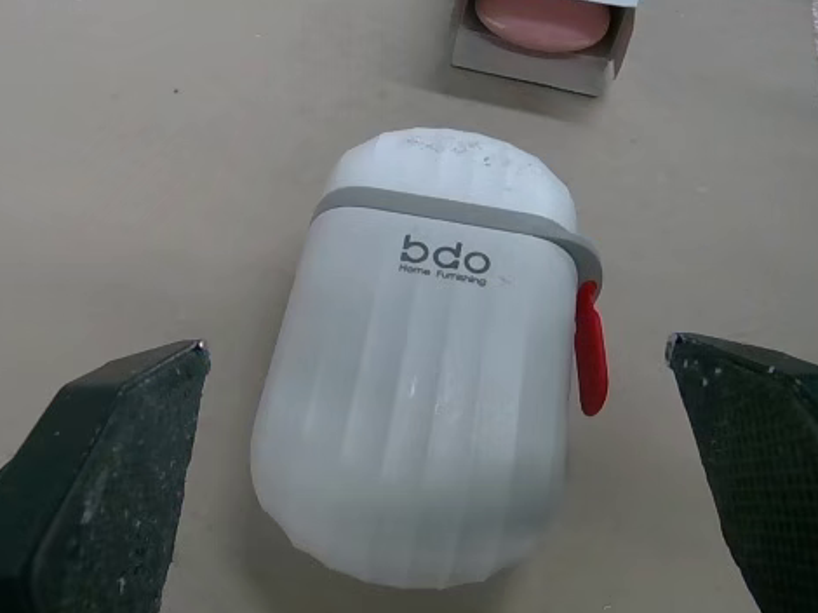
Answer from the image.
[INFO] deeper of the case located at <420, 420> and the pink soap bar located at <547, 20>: the pink soap bar
